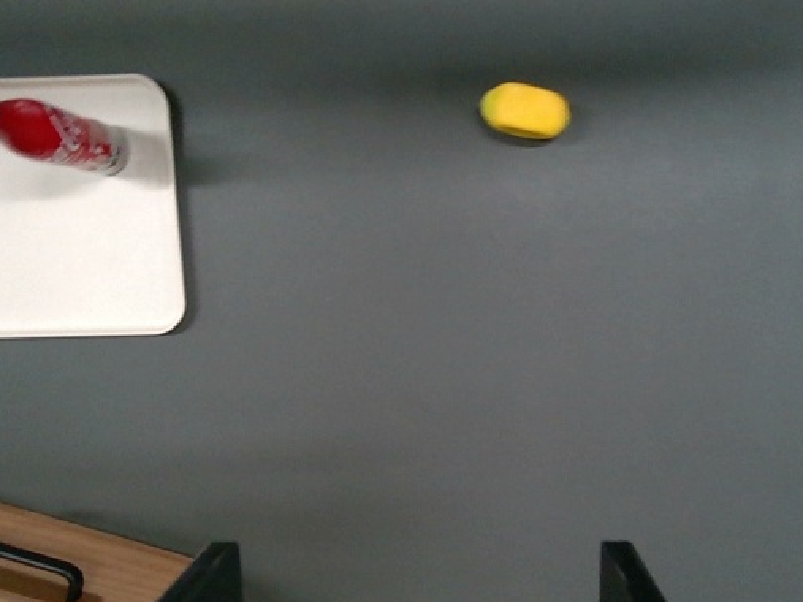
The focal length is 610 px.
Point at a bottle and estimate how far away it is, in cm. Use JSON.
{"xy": [35, 129], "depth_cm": 49.1}
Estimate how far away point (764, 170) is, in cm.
62.7
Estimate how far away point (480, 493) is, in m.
0.680
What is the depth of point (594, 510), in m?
0.682
